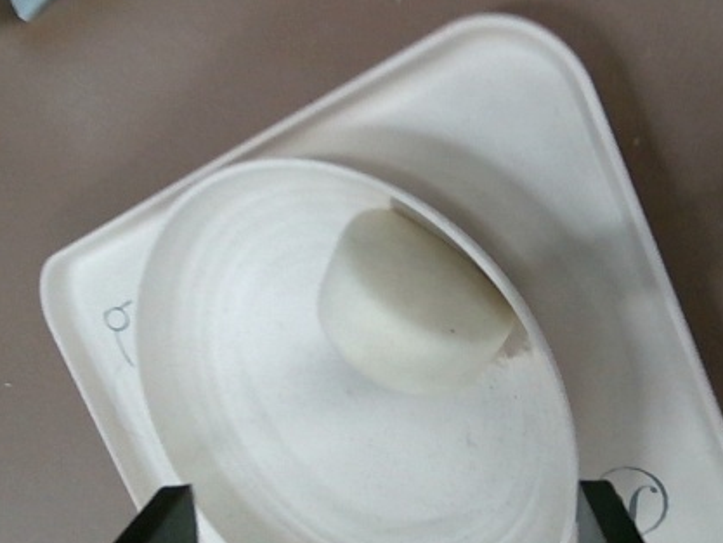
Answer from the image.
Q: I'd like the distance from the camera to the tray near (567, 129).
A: 20.0 centimeters.
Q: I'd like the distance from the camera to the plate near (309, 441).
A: 30.4 centimeters.
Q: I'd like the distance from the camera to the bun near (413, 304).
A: 21.2 centimeters.
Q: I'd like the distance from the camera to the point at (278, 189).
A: 25.8 centimeters.
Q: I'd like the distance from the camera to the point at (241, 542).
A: 33.5 centimeters.
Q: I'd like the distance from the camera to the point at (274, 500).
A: 32.8 centimeters.
